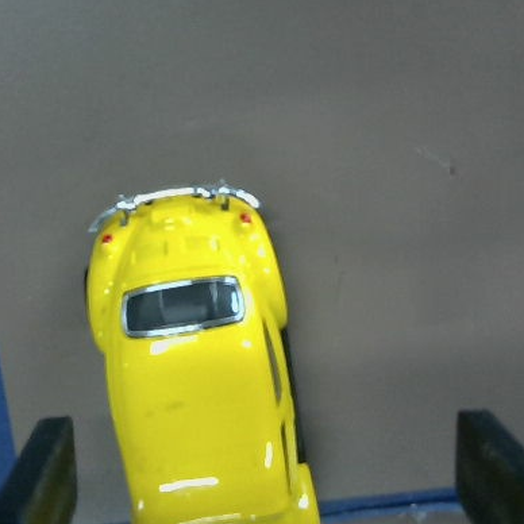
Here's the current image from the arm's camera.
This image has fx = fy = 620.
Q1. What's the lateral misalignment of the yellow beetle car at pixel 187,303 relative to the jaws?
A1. 1.8 centimetres to the left to line up with the yellow beetle car at pixel 187,303.

